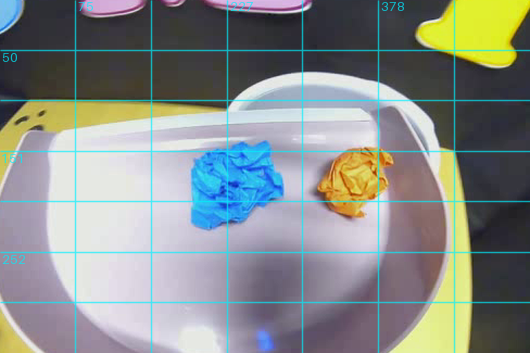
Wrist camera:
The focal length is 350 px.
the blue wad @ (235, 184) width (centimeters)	4
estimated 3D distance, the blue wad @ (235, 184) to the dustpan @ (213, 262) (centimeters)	4
